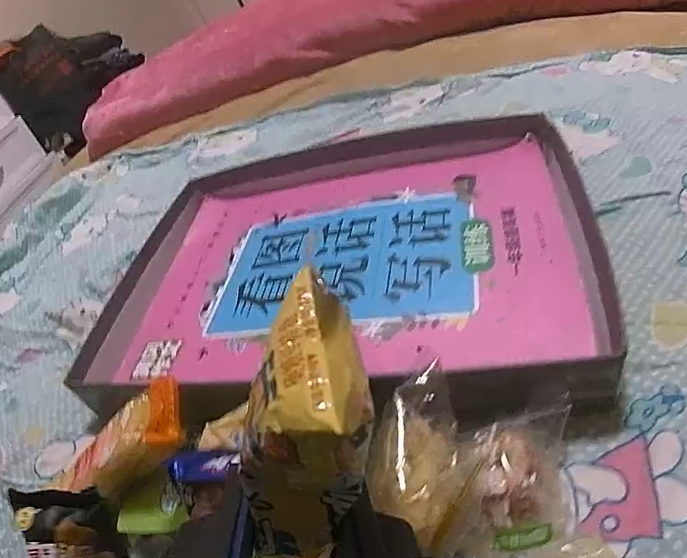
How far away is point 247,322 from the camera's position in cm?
29.6

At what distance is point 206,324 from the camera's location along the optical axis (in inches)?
12.11

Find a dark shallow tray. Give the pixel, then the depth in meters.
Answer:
(501,384), 0.187 meters

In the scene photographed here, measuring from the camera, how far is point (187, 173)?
20.39 inches

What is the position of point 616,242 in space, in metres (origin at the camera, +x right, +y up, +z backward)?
(0.159, 0.026, -0.255)

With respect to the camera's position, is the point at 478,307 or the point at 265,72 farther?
the point at 265,72

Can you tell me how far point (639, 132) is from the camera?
1.041 ft

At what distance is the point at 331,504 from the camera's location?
0.303 feet

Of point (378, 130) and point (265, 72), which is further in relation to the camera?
point (265, 72)

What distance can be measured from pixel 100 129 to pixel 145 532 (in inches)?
28.33

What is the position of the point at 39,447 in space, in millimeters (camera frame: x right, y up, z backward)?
(-203, -107, -268)

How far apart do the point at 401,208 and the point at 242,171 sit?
0.497 ft

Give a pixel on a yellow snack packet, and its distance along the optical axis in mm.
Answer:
[310, 376], 75 mm

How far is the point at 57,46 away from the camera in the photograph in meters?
1.676

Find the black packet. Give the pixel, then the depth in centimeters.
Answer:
(54, 529), 13.5 centimeters

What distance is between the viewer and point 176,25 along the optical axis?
299.2 centimetres

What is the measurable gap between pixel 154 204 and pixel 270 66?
28.5 centimetres

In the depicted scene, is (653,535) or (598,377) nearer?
(653,535)

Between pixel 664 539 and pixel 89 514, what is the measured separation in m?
0.211

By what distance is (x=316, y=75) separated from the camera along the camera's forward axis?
0.624m
